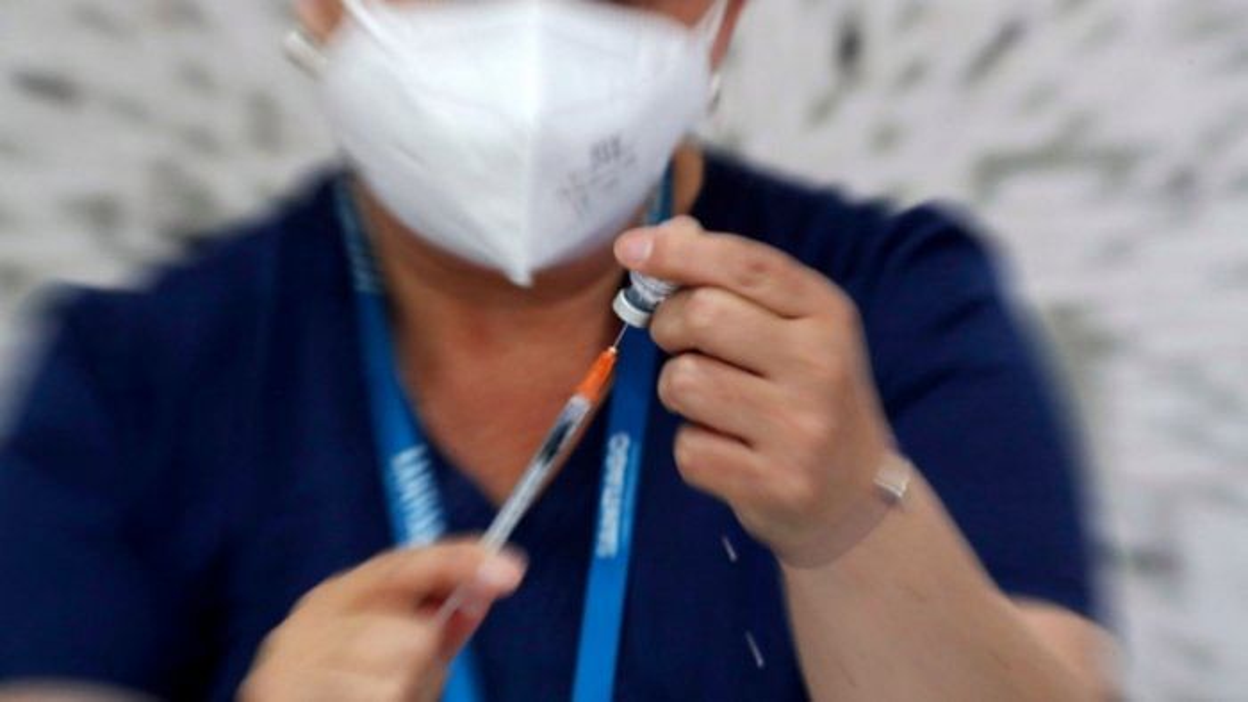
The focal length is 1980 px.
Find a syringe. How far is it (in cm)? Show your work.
Position in the image: (544, 458)
Opposite edges: (441, 622), (626, 326)
Apparent size = √((626 − 441)² + (622 − 326)²) = 349 px
Actual size ≈ 11.5 cm
Depth = focal length × actual size / apparent size = 1980 × 11.5 / 349 = 65.2 cm
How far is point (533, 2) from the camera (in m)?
0.673
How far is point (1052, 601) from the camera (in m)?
0.675
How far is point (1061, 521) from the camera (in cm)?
69.0
